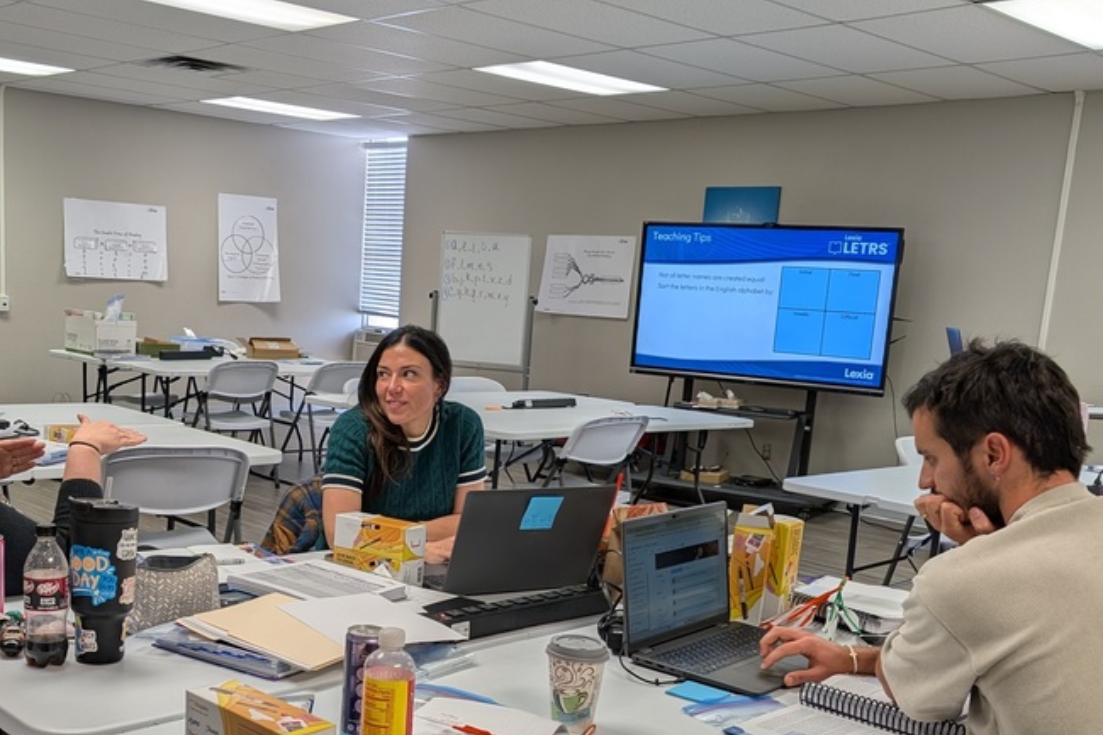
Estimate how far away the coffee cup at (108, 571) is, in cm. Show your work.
Opposite edges: (105, 498), (99, 664)
Real size ≈ 26.9 cm
Apparent size = sqrt((105 - 99)^2 + (664 - 498)^2) = 166 px
Focal length ≈ 1210 px
Depth = focal length * real size / apparent size = 1210 * 26.9 / 166 = 196.1 cm
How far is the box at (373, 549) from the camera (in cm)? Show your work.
Opposite edges: (333, 538), (425, 556)
Real size ≈ 19.7 cm
Apparent size = sqrt((425 - 333)^2 + (556 - 538)^2) = 94 px
Depth = focal length * real size / apparent size = 1210 * 19.7 / 94 = 253.6 cm
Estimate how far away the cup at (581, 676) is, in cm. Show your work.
Opposite edges: (581, 634), (560, 727)
Real size ≈ 14.1 cm
Apparent size = sqrt((581 - 560)^2 + (727 - 634)^2) = 95 px
Depth = focal length * real size / apparent size = 1210 * 14.1 / 95 = 179.6 cm
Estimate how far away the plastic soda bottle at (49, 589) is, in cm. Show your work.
Opposite edges: (45, 527), (48, 667)
Real size ≈ 21.9 cm
Apparent size = sqrt((48 - 45)^2 + (667 - 527)^2) = 140 px
Depth = focal length * real size / apparent size = 1210 * 21.9 / 140 = 189.3 cm
